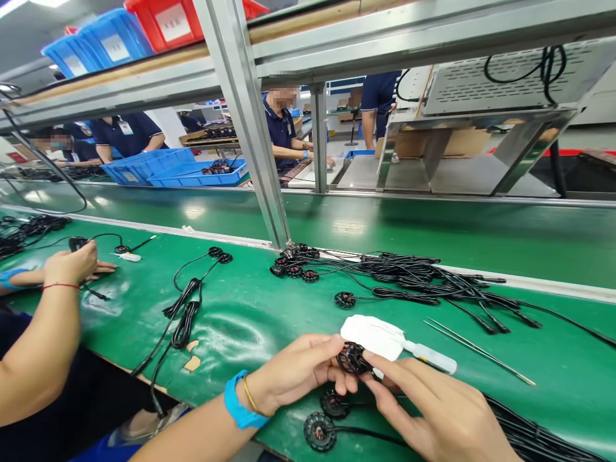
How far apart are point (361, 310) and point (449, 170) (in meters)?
1.03

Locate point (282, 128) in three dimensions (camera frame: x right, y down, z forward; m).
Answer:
(-0.161, -0.841, 1.241)

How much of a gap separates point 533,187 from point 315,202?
75.1 centimetres

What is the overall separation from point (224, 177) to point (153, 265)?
708mm

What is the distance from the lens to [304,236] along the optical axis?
0.65 m

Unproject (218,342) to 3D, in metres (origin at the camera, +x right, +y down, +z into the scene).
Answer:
(-0.161, 0.266, 0.347)

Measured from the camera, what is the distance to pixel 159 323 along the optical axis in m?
0.38

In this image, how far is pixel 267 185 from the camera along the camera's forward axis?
1.272 feet

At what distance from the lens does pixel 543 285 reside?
0.44 m

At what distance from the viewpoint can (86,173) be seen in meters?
1.53

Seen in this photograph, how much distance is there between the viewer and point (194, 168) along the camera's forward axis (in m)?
1.35

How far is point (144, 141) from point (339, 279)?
1.89 m

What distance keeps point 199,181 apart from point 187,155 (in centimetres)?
51.2

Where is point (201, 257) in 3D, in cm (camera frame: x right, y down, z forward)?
(-30.5, 10.1, 54.7)

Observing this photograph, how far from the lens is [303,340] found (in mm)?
270

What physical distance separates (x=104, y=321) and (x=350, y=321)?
20.63 inches

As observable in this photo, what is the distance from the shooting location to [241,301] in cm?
42.2

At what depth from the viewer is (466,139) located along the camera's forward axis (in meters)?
1.12
